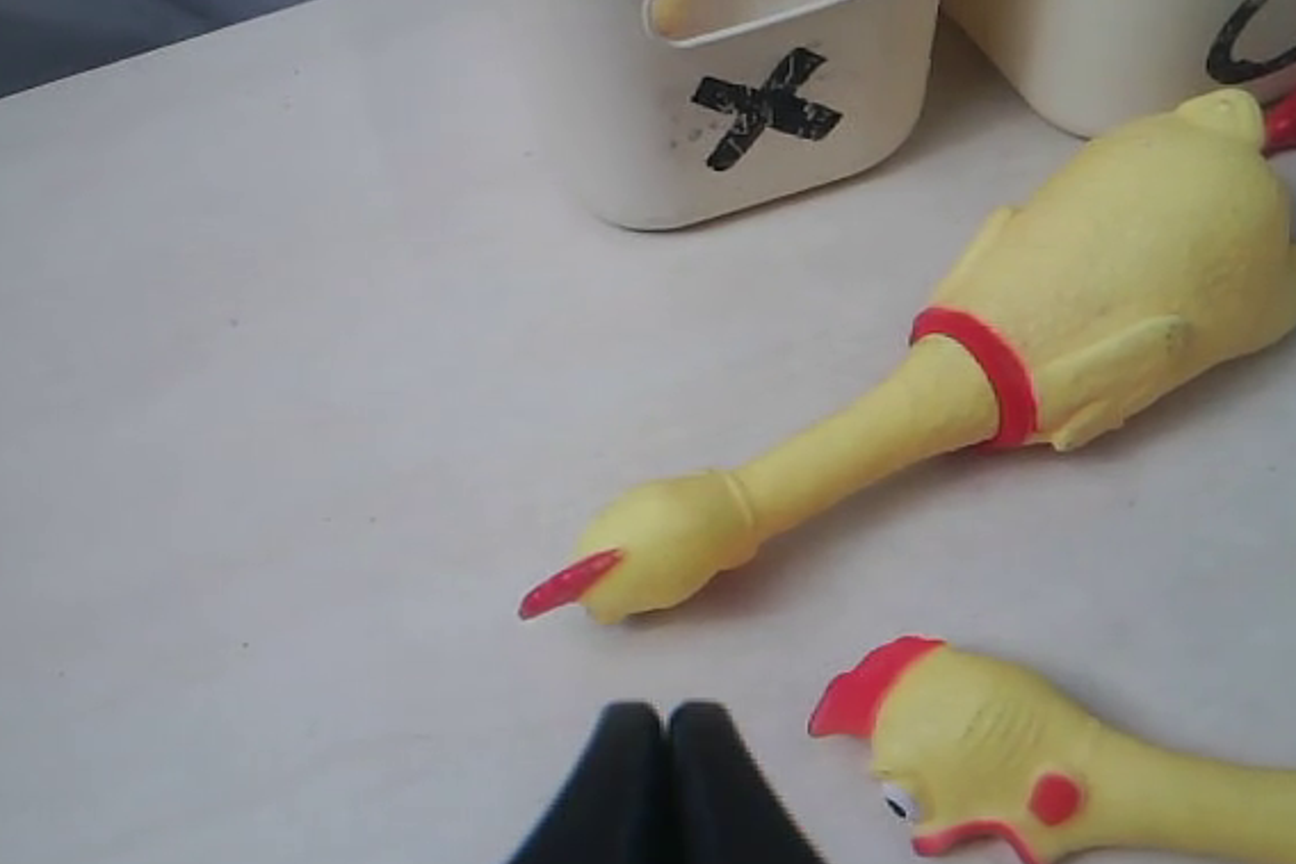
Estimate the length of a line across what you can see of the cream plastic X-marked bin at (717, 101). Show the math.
True size ≈ 15.4 cm
Opposite edges: (535, 108), (920, 108)
Size in pixels = 920 − 535 = 385 px
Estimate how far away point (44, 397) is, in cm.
46.4
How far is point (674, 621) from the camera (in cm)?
37.1
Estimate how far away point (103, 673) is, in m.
0.390
